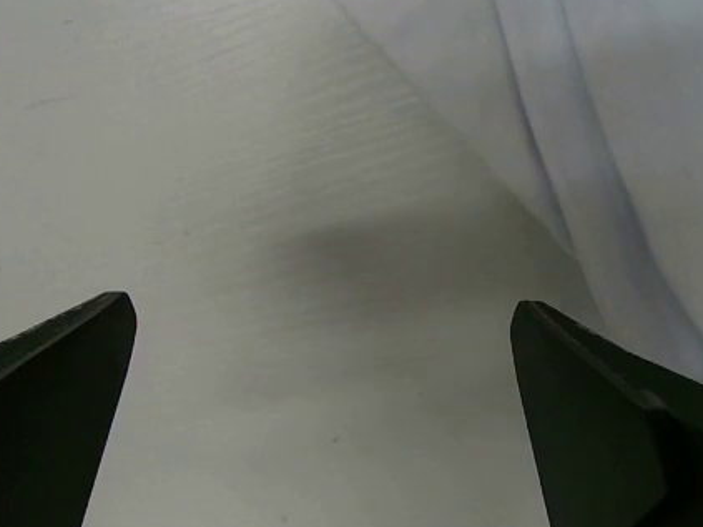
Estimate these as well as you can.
Please report the distance between the lens and the clothing seen at (x=647, y=34). (in meters) A rough figure will do. -> ~0.18m
For the spot at pixel (x=243, y=296) and the spot at pixel (x=72, y=17), which is farther from the camera? -> The spot at pixel (x=243, y=296)
is the spot at pixel (x=331, y=489) further away than 0.2m from cam
(Y/N) -> Y
what is distance between the spot at pixel (x=314, y=170) and the clothing seen at (x=647, y=34)
(in meters) A rough figure will do. -> ~0.11m
Is the spot at pixel (x=314, y=170) nearer the camera than the spot at pixel (x=695, y=393), or is it the reverse? -> The spot at pixel (x=695, y=393)
What depth would a depth sensor at the camera report for the spot at pixel (x=181, y=7), in meters? A rough figure will do. -> ~0.20m
Checking: how far is the spot at pixel (x=517, y=127) from my camera right now, in meters? A rough figure will do. -> ~0.20m
